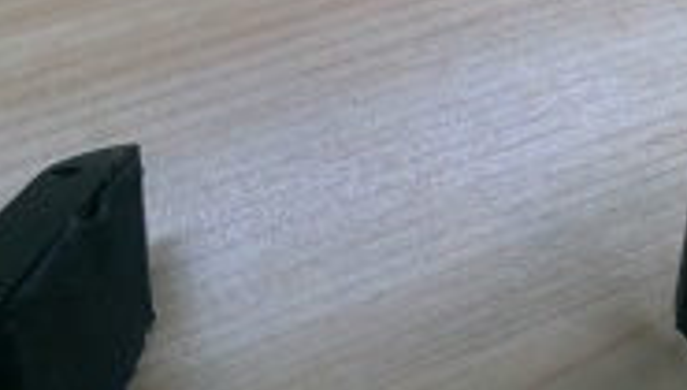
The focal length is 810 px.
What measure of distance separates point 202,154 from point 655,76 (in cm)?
6.9

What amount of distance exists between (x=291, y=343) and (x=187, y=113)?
3.6cm

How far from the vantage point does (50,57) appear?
118mm

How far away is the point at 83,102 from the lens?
11.5 centimetres

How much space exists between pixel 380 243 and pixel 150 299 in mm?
31

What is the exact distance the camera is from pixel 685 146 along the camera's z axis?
11.7cm

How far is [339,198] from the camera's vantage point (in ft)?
0.366

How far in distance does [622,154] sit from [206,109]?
0.060m

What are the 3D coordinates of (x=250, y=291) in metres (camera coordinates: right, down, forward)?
(-0.012, 0.012, 0.106)

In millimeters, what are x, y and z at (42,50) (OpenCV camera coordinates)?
(-45, -22, 118)

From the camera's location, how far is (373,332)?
104 millimetres

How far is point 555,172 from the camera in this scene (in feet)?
0.376

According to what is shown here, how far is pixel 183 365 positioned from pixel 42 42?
0.175 ft

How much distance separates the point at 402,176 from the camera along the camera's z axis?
0.372 feet

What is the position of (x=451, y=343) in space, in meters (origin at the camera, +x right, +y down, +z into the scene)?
(0.014, 0.019, 0.104)

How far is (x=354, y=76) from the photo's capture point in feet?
0.391

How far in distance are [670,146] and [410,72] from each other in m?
0.039

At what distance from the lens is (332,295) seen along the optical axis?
0.106 meters
